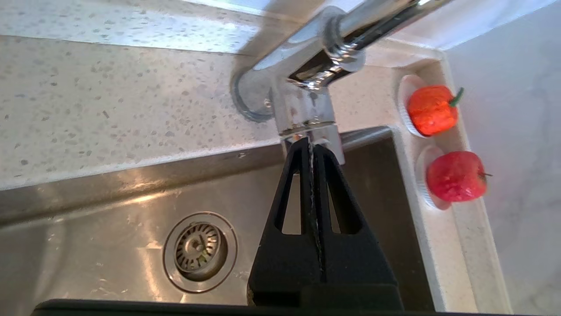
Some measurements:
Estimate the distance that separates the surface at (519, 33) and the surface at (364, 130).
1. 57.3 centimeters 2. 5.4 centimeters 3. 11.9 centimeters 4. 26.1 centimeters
4.
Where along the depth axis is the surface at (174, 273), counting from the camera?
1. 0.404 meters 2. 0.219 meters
1.
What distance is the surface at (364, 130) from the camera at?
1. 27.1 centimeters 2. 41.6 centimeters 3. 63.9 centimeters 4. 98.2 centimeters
2.
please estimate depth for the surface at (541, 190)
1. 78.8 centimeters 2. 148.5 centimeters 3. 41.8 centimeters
3.
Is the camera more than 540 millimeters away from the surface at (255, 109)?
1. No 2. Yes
1.
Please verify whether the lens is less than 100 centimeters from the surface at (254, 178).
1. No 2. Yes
2.
